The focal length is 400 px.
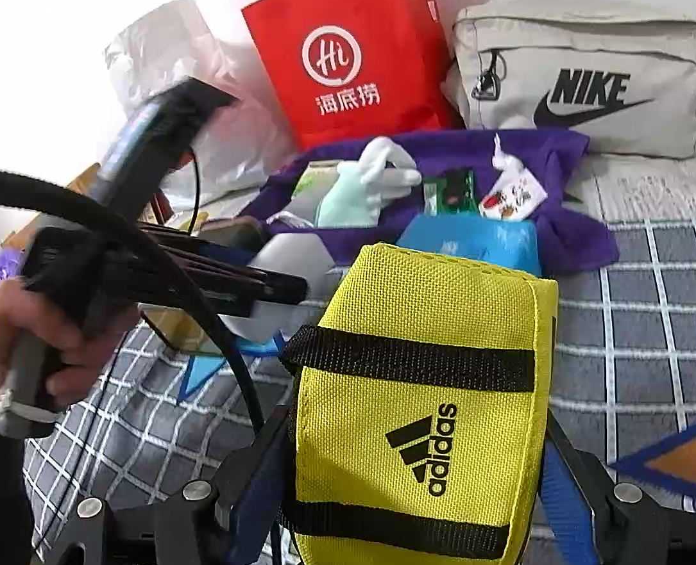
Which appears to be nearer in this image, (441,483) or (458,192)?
(441,483)

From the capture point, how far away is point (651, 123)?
314 mm

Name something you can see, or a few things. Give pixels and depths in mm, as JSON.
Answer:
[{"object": "yellow pouch", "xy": [424, 426], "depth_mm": 90}]

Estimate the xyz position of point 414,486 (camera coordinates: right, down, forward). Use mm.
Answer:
(15, 50, 86)

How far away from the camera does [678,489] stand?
11.9 centimetres

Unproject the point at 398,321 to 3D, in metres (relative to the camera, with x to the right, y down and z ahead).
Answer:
(0.013, 0.010, 0.099)

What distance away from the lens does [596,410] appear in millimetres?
174

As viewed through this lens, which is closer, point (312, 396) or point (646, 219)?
point (312, 396)

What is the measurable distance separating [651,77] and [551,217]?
253mm

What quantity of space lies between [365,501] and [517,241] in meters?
0.180

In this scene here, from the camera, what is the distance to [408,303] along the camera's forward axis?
0.327 feet

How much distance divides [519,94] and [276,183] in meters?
0.306

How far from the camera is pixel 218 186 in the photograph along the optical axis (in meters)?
0.586

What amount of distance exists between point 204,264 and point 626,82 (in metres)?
0.433

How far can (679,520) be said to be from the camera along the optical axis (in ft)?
0.161

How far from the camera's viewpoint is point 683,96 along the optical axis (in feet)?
0.919

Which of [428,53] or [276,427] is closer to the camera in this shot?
[276,427]

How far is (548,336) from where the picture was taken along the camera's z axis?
9.1 centimetres
